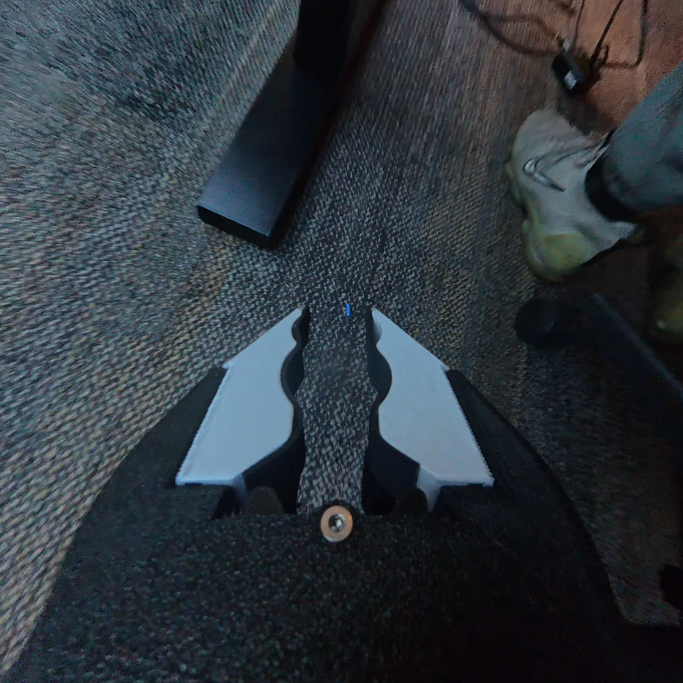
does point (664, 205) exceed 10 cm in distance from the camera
Yes.
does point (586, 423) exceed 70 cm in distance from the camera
No.
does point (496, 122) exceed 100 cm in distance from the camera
No.
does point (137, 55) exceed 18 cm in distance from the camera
Yes.
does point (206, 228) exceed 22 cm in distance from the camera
Yes.
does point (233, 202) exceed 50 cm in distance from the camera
No.
